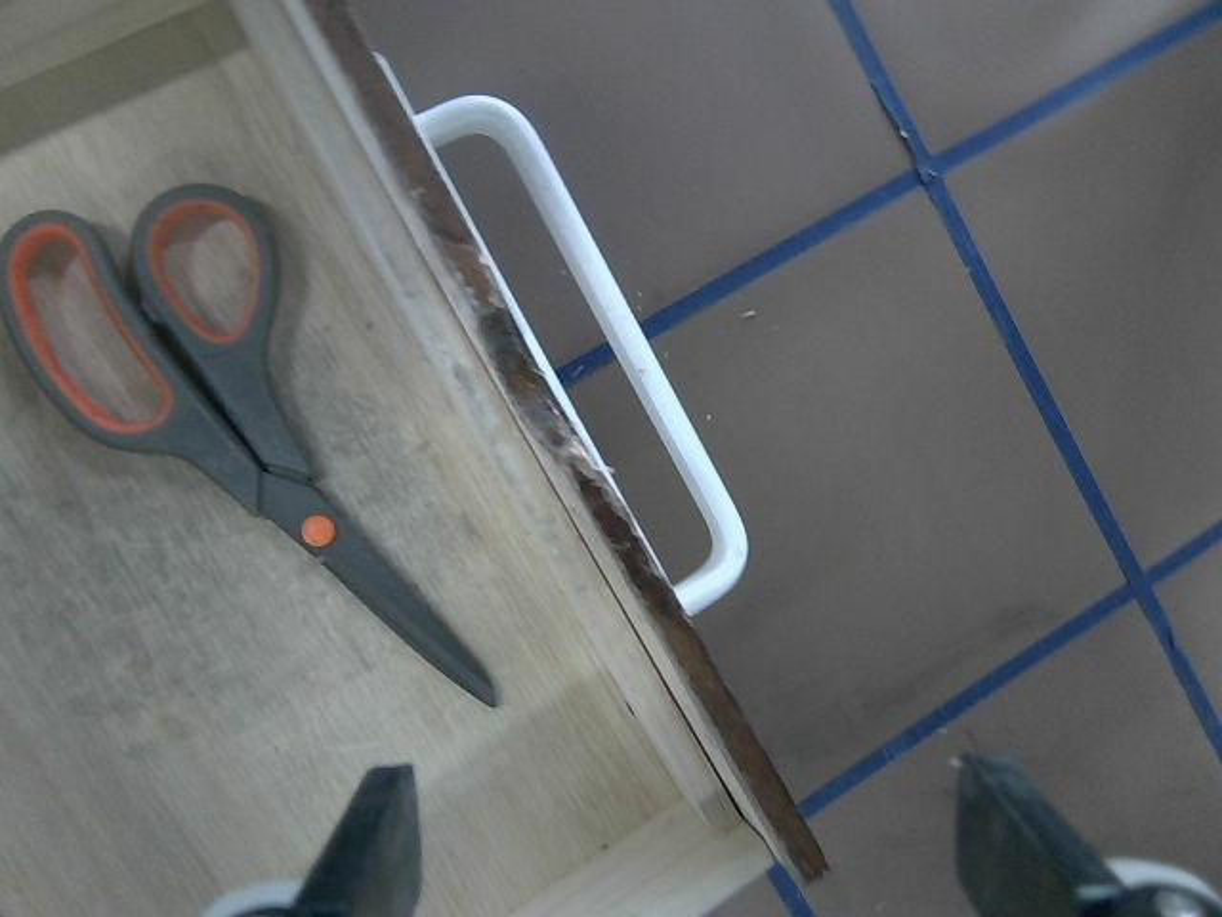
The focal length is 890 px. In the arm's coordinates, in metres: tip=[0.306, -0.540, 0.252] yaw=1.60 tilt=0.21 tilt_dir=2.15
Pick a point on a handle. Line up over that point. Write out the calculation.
Handle: at (464, 115)
Going straight down, the gripper lands at: (583, 639)
Error right in the image ≈ -0.035 m
Error up in the image ≈ 0.156 m
Image right, in the arm's axes = (cos(yaw), sin(yaw)) = (cos(1.60), sin(1.60)) = (-0.029, 1.000)
Image up, in the arm's axes = (-sin(yaw), cos(yaw)) = (-1.000, -0.029)
Move = error right * image right + error up * image up = -0.035 * (-0.029, 1.000) + 0.156 * (-1.000, -0.029) = (-0.155, -0.040) m
Goal = tip + move = (0.306, -0.540) + (-0.155, -0.040) = (0.151, -0.580) m
Length of the move = sqrt((-0.155)^2 + (-0.040)^2) = 0.160 m
Already lined up (within 0.02 m)? 0.160 >= 0.02, so no
